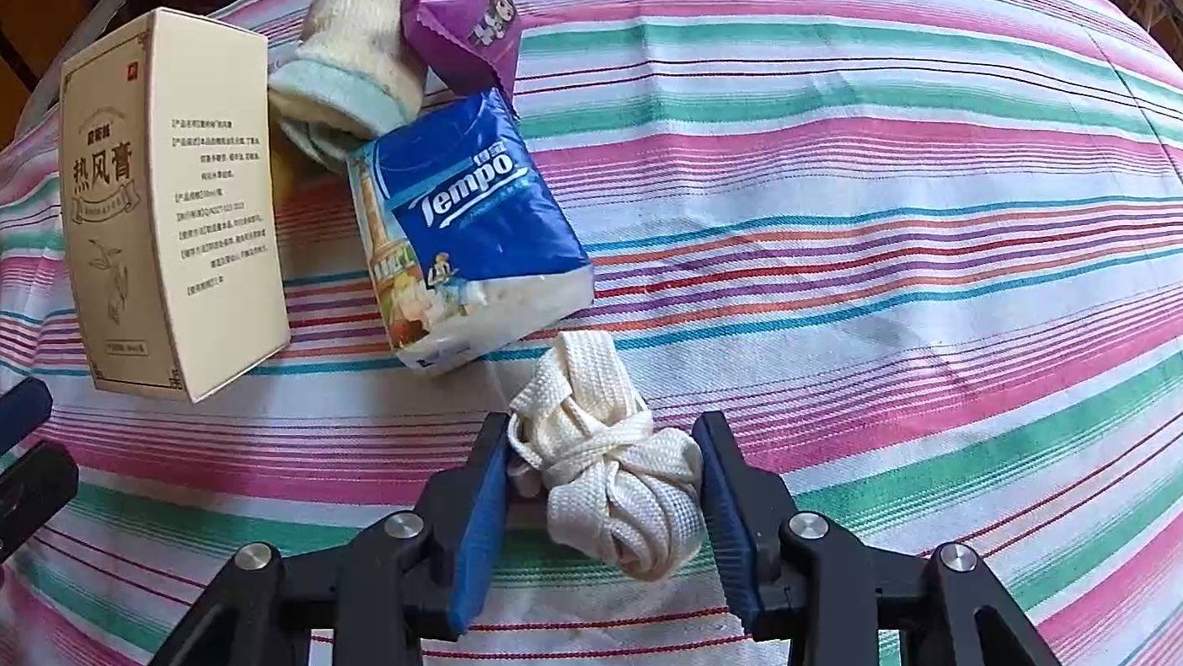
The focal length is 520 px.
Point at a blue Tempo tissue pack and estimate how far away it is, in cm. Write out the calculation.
Location: (472, 225)
Endpoints: (370, 275), (550, 189)
Size in pixels = √((550 − 370)² + (275 − 189)²) = 199 px
Actual size ≈ 5.1 cm
Depth = focal length × actual size ÷ size in pixels = 520 × 5.1 ÷ 199 = 13.3 cm
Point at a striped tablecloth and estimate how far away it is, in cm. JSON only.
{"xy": [859, 208], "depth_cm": 15.0}
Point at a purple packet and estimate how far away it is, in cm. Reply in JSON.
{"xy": [463, 18], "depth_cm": 14.2}
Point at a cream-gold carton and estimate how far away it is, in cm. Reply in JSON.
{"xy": [173, 208], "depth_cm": 8.7}
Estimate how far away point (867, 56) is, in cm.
18.2
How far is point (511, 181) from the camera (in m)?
0.129
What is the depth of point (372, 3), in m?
0.143
